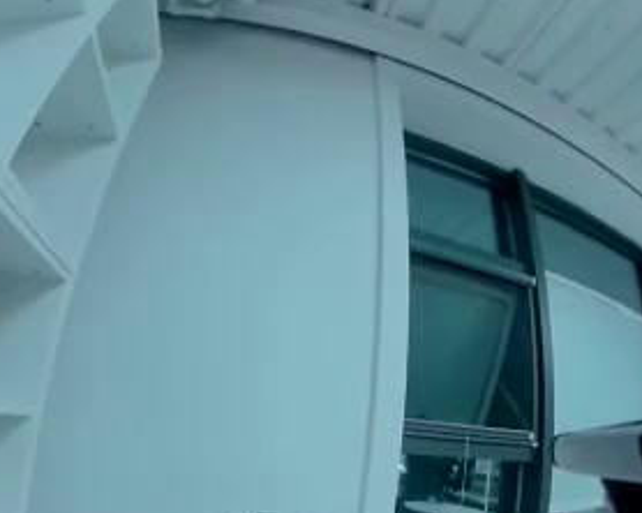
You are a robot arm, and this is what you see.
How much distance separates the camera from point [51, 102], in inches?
22.2 in
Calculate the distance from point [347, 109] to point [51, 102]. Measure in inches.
43.1 in
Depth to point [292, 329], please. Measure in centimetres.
93.0 cm
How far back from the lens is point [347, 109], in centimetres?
143.4 cm
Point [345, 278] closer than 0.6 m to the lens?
no
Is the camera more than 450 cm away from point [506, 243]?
no
